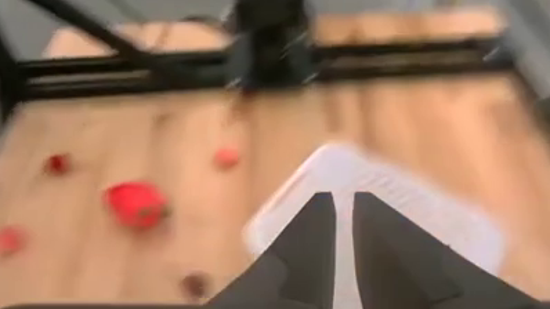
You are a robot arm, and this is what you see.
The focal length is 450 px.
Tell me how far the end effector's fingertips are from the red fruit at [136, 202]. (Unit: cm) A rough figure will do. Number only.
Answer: 41
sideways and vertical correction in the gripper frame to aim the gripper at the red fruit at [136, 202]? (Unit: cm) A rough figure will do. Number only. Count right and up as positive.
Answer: -19, -18
